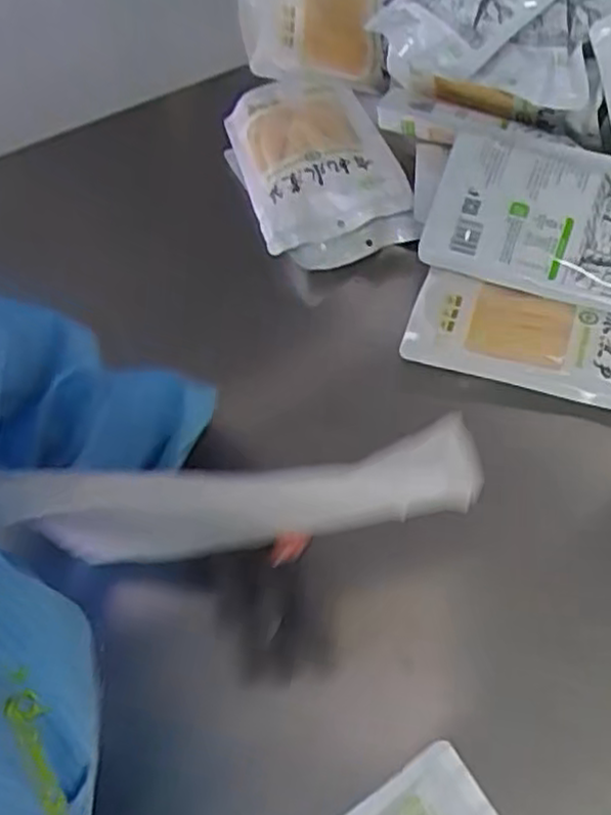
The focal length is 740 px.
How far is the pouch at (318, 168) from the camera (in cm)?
81.8
